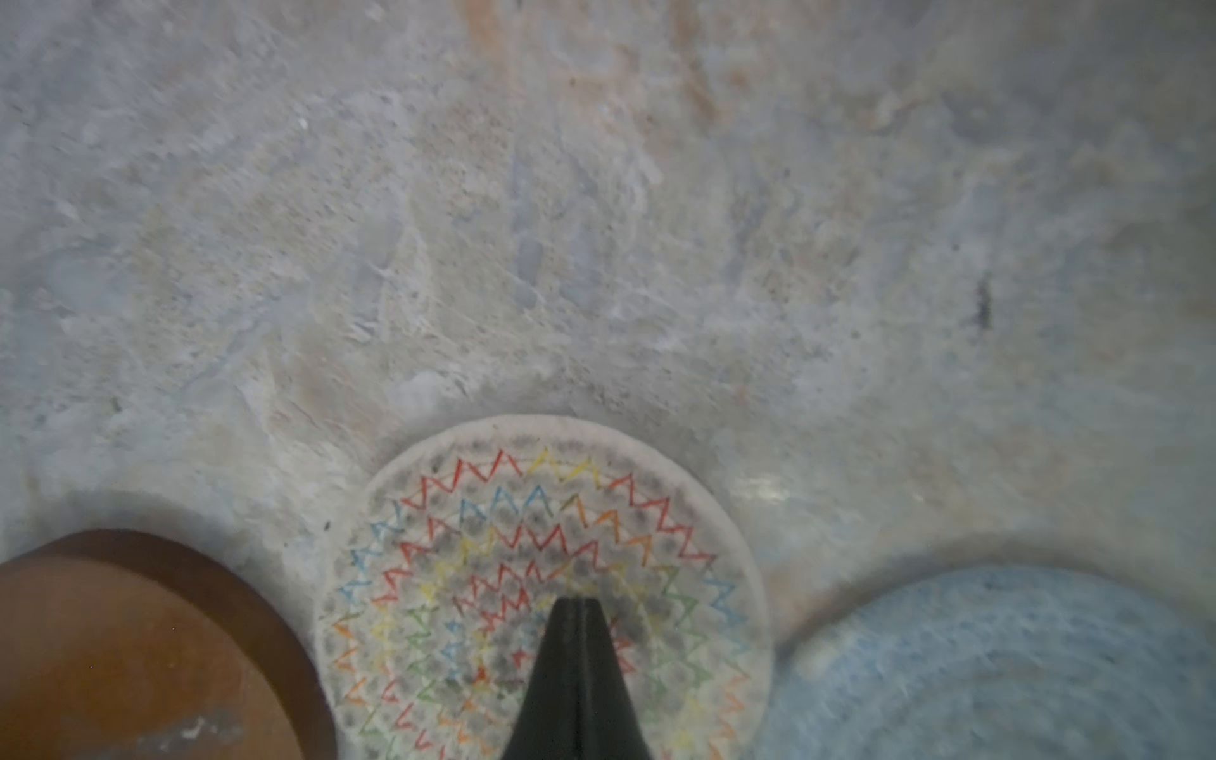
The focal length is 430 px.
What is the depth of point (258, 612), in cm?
11.1
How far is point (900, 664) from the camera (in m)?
0.097
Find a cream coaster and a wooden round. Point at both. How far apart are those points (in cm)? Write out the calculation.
Cream coaster: at (539, 526), depth ≈ 9.9 cm
Wooden round: at (132, 645), depth ≈ 11.1 cm
Difference across the image ≈ 11.3 cm
Depth difference = 11.1 − 9.9 = 1.2 cm
Straight-line distance = √(difference across the image² + depth difference²) = √(11.3² + 1.2²) = 11.4 cm
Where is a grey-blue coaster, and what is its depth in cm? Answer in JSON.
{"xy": [987, 657], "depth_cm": 9.5}
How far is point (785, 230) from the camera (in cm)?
8.5
